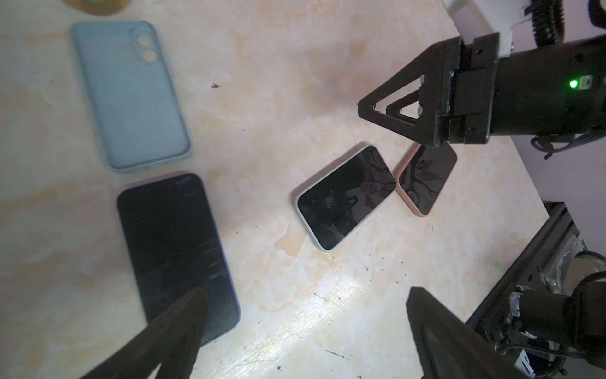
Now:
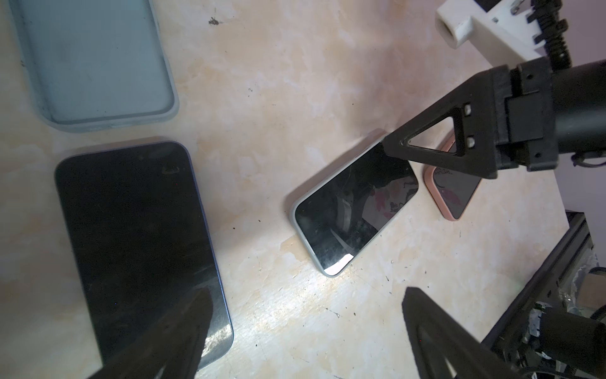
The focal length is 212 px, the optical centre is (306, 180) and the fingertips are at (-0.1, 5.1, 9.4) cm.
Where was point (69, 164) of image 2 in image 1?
[124, 194]
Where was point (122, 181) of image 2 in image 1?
[158, 203]
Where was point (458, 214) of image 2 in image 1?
[426, 211]
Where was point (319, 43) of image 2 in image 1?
[294, 88]
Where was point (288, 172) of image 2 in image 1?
[277, 187]
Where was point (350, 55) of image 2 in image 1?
[320, 93]
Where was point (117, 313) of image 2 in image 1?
[158, 296]
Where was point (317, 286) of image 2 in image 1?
[305, 275]
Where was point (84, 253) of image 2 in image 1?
[135, 254]
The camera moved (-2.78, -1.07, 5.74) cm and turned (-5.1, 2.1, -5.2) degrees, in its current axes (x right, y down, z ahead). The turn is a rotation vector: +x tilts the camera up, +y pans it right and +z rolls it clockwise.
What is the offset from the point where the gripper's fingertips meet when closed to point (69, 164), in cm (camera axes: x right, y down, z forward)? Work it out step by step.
In image 1: (124, 194)
Lens distortion: small
Without the rotation = (124, 194) rotated by (5.1, -2.1, 5.2) degrees = (110, 158)
Parallax in x = 110 - 69 = 41 px
Pixels from centre = 110 - 306 = -196 px
Depth = (focal length · move right - pixels from centre · move ahead) / parallax = (212 · (-2.78) - (-196) · 5.74) / 41 = (-589.36 - (-1125.04)) / 41 = 535.68 / 41 = 13.1 cm
Right of the camera = (x - centre x) · depth / focal length = (69 - 306) · 13.1 / 212 = -14.6 cm
Down from the camera = (y - centre y) · depth / focal length = (164 - 180) · 13.1 / 212 = -1.0 cm
From the fingertips = (right, down, depth) - fingertips = (-14.6, -1.0, 13.1) - (-0.1, 5.1, 9.4) = (-14.5, -6.1, 3.7) cm
Between the fingers? no
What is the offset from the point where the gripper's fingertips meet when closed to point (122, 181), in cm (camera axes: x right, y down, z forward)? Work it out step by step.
In image 1: (158, 203)
Lens distortion: small
Without the rotation = (158, 203) rotated by (5.1, -2.1, 5.2) degrees = (146, 170)
Parallax in x = 146 - 122 = 24 px
Pixels from centre = 146 - 306 = -160 px
Depth = (focal length · move right - pixels from centre · move ahead) / parallax = (212 · (-2.78) - (-160) · 5.74) / 24 = (-589.36 - (-918.4)) / 24 = 329.04 / 24 = 13.7 cm
Right of the camera = (x - centre x) · depth / focal length = (122 - 306) · 13.7 / 212 = -11.9 cm
Down from the camera = (y - centre y) · depth / focal length = (181 - 180) · 13.7 / 212 = 0.1 cm
From the fingertips = (right, down, depth) - fingertips = (-11.9, 0.1, 13.7) - (-0.1, 5.1, 9.4) = (-11.8, -5.0, 4.3) cm
Between the fingers? no
